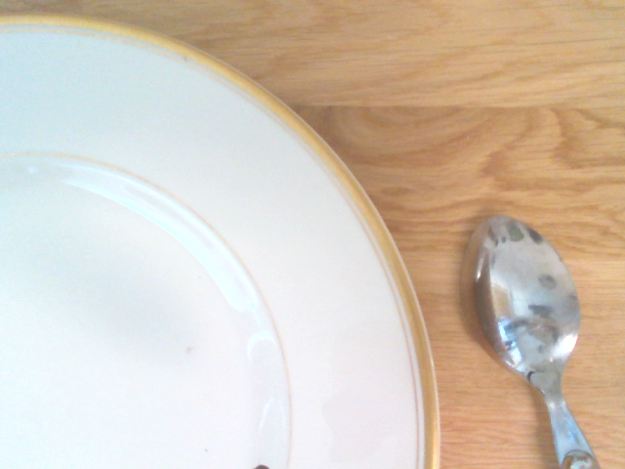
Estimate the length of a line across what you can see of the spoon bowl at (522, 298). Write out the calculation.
True size ≈ 2.4 cm
Edges: (500, 356), (578, 332)
Size in the image = √((578 - 500)² + (356 - 332)²) = 82 px
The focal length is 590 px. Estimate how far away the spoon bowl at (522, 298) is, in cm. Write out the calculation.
Distance = focal length · true size / size in the image = 590 · 2.4 / 82 = 17.3 cm
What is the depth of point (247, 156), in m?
0.18
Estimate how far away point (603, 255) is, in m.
0.20
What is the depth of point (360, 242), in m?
0.18
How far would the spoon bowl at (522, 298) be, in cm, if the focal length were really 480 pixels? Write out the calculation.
Distance = focal length · true size / size in the image = 480 · 2.4 / 82 = 14.0 cm
